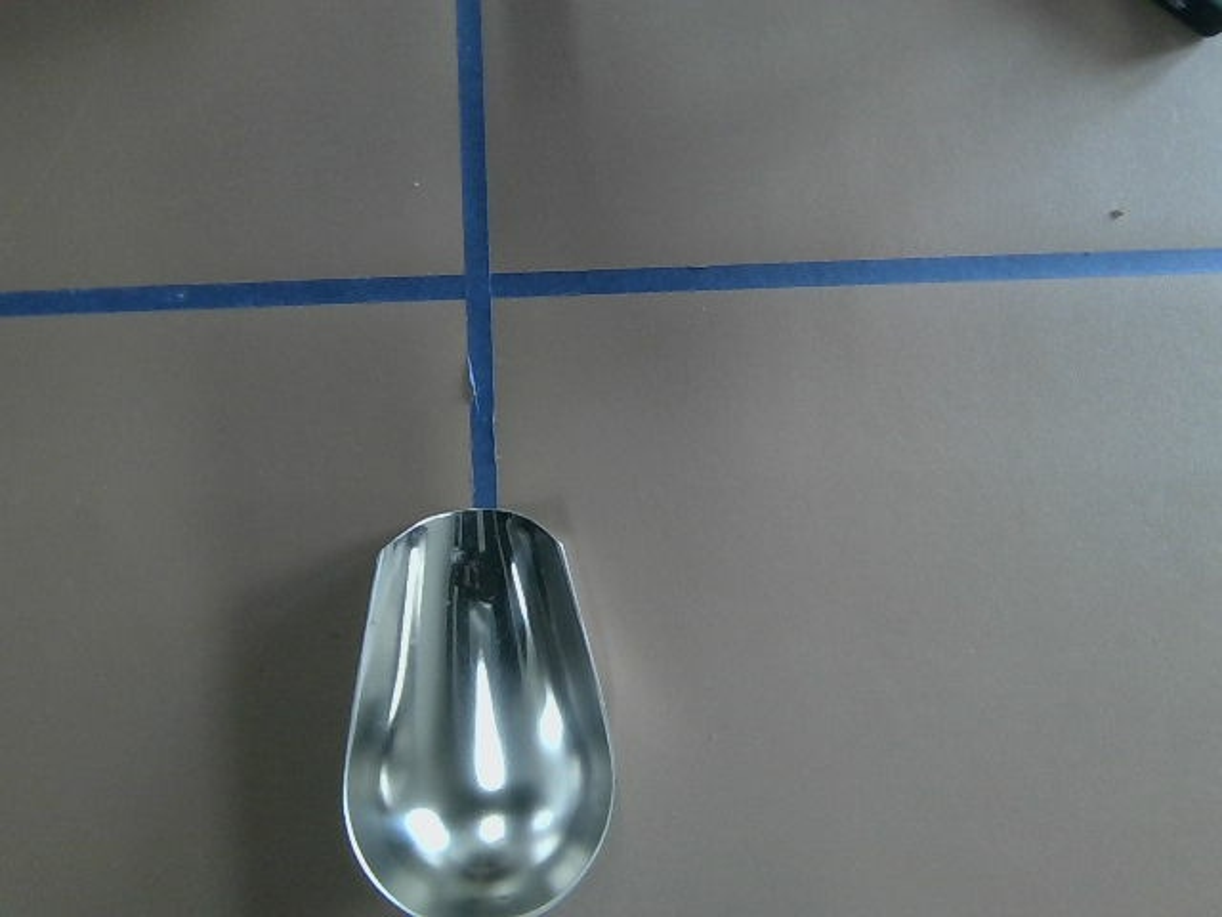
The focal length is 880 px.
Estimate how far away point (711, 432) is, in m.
0.357
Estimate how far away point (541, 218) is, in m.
0.355
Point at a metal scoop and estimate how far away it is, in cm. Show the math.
Location: (478, 768)
Edge pixels: (354, 713), (604, 713)
Size in the image = 604 - 354 = 250 px
Physical size ≈ 9.3 cm
Distance from the camera = focal length × physical size / size in the image = 880 × 9.3 / 250 = 32.7 cm
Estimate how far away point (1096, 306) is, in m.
0.359
